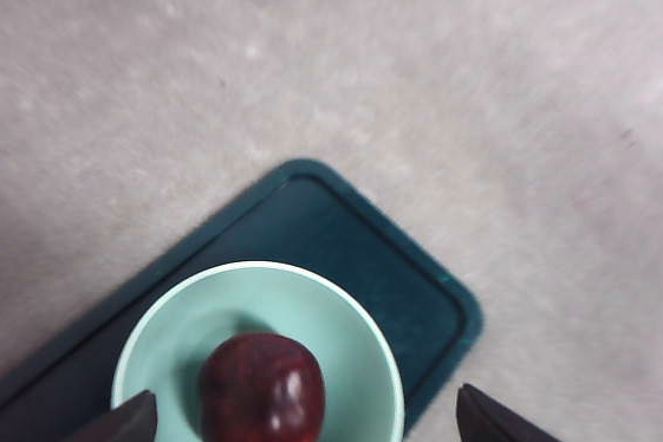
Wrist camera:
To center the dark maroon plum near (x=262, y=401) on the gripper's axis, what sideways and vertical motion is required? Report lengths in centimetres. Left by 2.1 cm, down by 6.1 cm
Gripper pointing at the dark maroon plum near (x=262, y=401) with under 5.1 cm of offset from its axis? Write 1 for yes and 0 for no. 0
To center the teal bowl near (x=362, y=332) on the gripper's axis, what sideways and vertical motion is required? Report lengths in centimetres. Right by 2.4 cm, down by 4.6 cm
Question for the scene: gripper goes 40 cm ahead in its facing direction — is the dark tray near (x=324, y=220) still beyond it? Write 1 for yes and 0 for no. 0
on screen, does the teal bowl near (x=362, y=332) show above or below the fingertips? Above
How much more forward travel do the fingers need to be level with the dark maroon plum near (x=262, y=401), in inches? About 3.6 in
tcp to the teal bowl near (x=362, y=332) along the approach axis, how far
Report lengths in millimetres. About 126 mm
